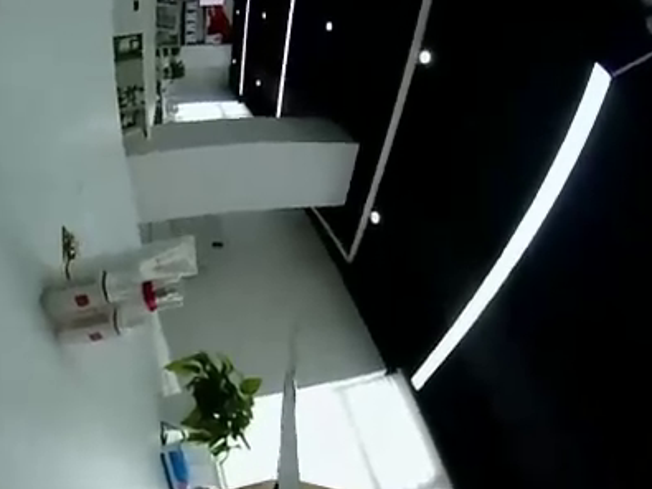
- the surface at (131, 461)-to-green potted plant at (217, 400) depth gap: 0.6 metres
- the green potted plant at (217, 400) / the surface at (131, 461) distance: 0.6 metres
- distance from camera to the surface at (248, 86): 5.7 metres
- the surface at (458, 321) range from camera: 2.2 metres
